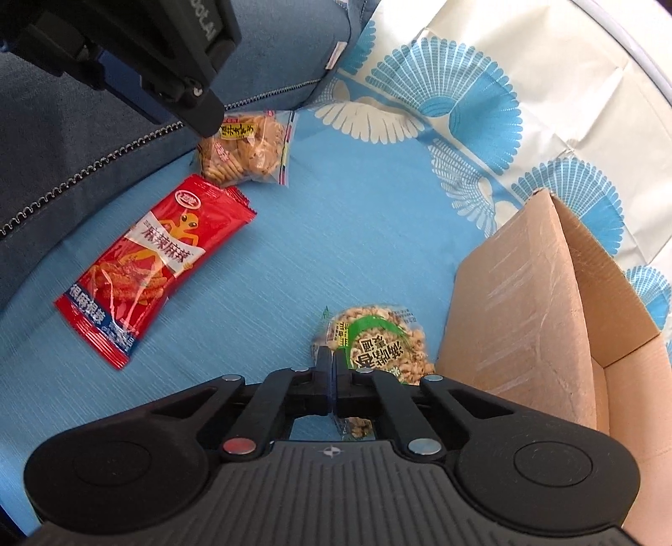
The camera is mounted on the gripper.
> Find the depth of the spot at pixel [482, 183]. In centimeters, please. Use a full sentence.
The spot at pixel [482, 183] lies at roughly 45.2 cm from the camera.
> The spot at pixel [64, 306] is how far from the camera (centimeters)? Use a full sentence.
The range from the camera to the spot at pixel [64, 306] is 14.1 cm.
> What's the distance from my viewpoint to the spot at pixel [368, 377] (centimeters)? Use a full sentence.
In camera coordinates, the spot at pixel [368, 377] has a depth of 9.8 cm.
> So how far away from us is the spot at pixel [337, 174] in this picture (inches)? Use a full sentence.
The spot at pixel [337, 174] appears at a camera distance of 12.7 in.
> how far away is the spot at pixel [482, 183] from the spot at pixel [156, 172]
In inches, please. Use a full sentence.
Measured in 3D, the distance from the spot at pixel [156, 172] to the spot at pixel [482, 183] is 18.1 in.
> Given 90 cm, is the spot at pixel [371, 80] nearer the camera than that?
Yes.
